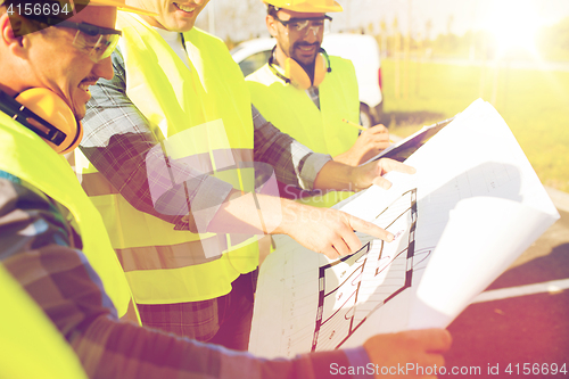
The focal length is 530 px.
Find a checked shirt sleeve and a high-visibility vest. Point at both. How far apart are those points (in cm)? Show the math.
Checked shirt sleeve: pixel (141, 157), depth ≈ 98.3 cm
High-visibility vest: pixel (191, 138), depth ≈ 112.2 cm
Gap across the image ≈ 8.4 cm
Depth gap = 112.2 - 98.3 = 13.9 cm
Total distance = √(gap across the image² + depth gap²) = √(8.4² + 13.9²) = 16.2 cm
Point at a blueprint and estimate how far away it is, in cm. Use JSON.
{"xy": [425, 248], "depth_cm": 91.5}
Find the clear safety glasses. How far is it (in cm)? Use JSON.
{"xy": [87, 36], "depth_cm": 82.9}
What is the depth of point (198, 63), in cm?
121.0
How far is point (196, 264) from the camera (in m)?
1.18
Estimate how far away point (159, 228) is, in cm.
114.3
